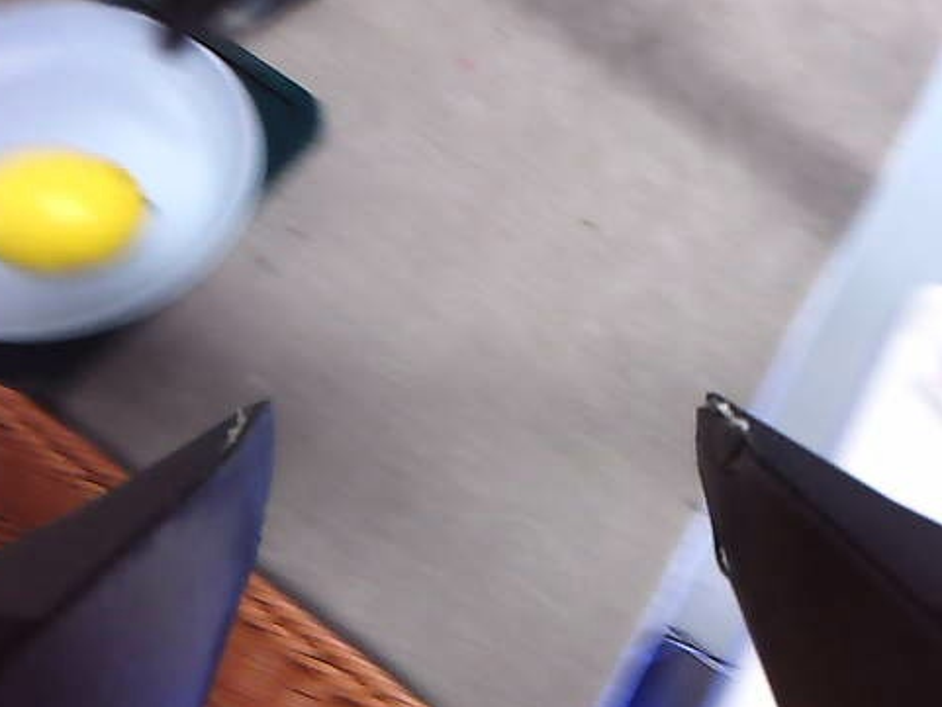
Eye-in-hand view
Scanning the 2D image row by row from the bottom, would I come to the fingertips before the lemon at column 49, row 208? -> Yes.
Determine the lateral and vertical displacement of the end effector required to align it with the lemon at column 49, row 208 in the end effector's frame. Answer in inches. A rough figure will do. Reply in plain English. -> Aligning the claw with the lemon at column 49, row 208 in the tool frame takes 8 in to the left and 2 in down.
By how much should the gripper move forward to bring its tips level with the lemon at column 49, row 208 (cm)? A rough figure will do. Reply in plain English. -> The approach-axis offset between the TCP and the lemon at column 49, row 208 is 28 cm.
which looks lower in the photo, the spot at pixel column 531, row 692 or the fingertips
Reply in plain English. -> The spot at pixel column 531, row 692 is lower in the photo.
